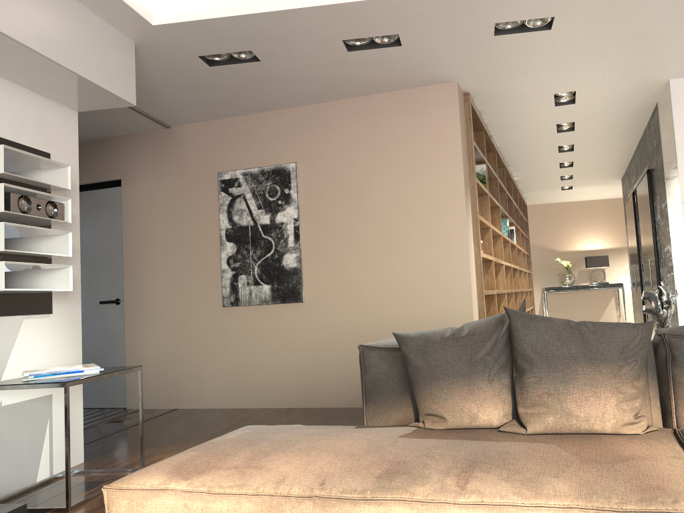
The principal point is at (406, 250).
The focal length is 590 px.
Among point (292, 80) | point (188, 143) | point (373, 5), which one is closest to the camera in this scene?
point (373, 5)

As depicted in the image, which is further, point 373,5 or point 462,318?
point 462,318

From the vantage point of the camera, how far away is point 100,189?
5.53 metres

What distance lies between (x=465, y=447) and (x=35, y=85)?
9.85 ft

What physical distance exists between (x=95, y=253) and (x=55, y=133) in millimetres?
2394

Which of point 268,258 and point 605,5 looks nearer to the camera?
point 605,5

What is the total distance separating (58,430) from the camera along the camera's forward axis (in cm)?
325

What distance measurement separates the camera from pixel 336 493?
143 centimetres

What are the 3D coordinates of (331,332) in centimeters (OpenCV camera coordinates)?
(-61, 67, 476)

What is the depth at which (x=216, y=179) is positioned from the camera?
514 cm

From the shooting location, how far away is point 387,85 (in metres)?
4.59

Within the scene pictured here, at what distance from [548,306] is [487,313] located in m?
6.03

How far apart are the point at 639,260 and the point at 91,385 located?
6416mm

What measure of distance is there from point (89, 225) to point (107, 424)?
1.98 m

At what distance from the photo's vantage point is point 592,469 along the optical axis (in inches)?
55.3

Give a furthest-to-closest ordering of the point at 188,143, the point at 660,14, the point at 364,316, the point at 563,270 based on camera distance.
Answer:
the point at 563,270 → the point at 188,143 → the point at 364,316 → the point at 660,14

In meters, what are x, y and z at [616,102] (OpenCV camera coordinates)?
(1.91, -1.35, 5.36)

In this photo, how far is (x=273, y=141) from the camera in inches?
197

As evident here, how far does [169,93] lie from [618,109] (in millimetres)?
3985

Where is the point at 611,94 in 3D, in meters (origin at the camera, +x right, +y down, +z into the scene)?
(1.79, -1.36, 5.13)

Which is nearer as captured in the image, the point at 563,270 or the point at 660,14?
the point at 660,14

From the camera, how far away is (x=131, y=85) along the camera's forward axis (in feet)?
11.6

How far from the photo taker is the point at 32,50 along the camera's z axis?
2740mm
